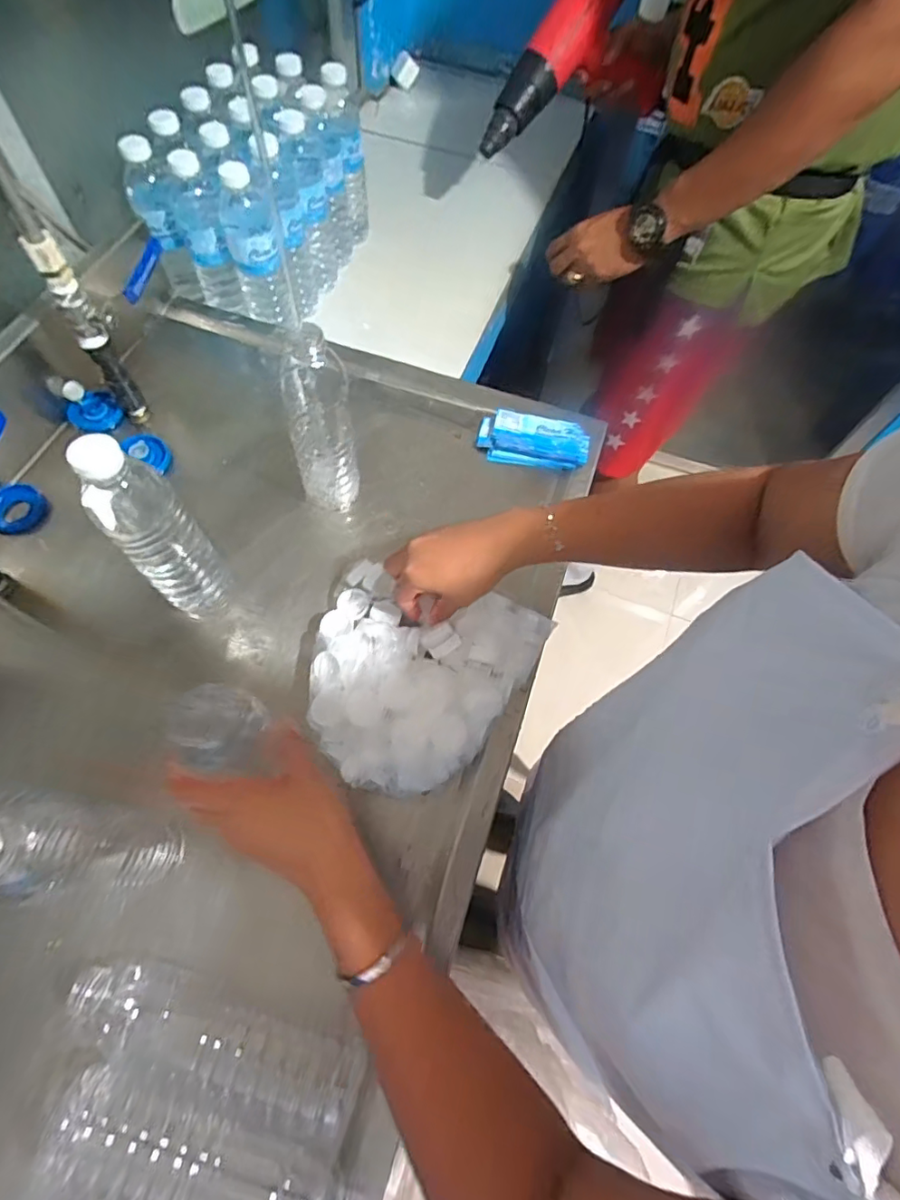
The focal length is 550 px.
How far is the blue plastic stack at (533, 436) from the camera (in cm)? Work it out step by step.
Opposite edges: (477, 433), (589, 449)
Actual span: about 13.6 cm
Span in pixels = sqrt((589 - 477)^2 + (449 - 433)^2) = 113 px
Depth = focal length * actual span / span in pixels = 550 * 13.6 / 113 = 66.2 cm
